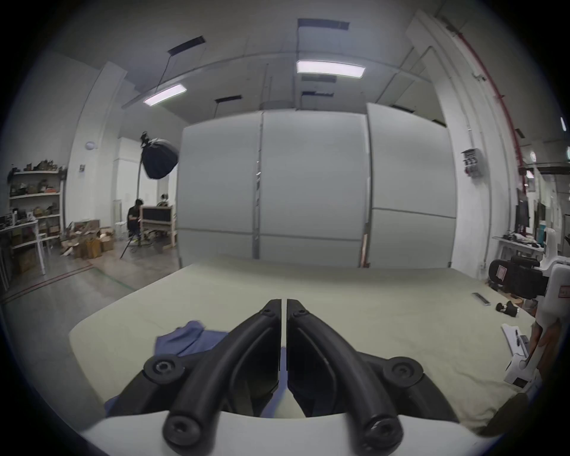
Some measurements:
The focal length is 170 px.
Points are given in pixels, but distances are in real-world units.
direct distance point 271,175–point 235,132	0.60 m.
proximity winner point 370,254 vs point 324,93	Point 370,254.
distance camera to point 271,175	1.48 m.
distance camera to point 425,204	1.31 m.
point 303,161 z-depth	1.44 m.
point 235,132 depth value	1.46 m.
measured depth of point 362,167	1.37 m.
